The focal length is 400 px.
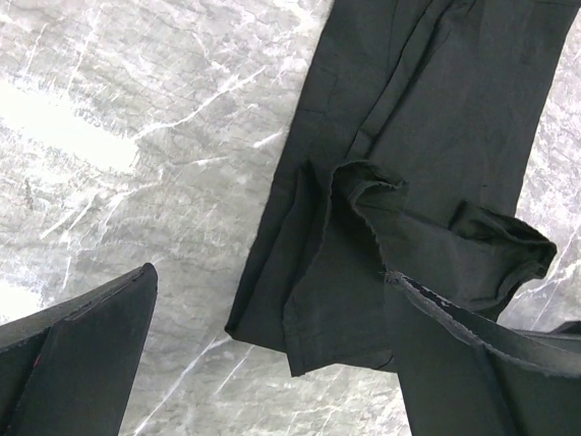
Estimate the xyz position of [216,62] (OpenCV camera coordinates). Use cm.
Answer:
(-5.1, -10.7, 27.6)

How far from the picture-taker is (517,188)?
1.388 feet

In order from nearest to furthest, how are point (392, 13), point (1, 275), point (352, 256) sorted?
point (1, 275), point (352, 256), point (392, 13)

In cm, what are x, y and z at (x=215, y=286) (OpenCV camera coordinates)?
(-5.4, 5.0, 28.5)

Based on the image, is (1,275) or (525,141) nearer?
(1,275)

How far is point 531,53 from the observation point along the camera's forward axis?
15.94 inches

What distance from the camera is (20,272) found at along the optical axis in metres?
0.232

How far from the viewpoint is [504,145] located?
15.79 inches

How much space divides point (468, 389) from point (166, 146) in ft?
0.768

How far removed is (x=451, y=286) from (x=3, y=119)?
1.051ft

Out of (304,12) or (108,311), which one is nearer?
(108,311)

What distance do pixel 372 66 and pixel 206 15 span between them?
0.135 metres

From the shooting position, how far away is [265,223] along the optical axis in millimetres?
297

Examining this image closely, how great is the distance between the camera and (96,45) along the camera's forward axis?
0.242 m

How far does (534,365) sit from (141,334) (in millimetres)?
116

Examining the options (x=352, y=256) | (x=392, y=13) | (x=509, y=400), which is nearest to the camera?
(x=509, y=400)

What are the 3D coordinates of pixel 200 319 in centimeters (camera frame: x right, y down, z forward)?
(-6.4, 7.3, 28.2)

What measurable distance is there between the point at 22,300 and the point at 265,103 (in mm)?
204

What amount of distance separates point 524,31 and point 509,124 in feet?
0.296

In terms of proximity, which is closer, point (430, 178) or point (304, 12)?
point (304, 12)

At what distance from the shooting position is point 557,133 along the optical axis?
451 millimetres

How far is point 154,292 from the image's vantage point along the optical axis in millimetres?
149

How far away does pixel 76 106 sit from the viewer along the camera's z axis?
24.0 cm
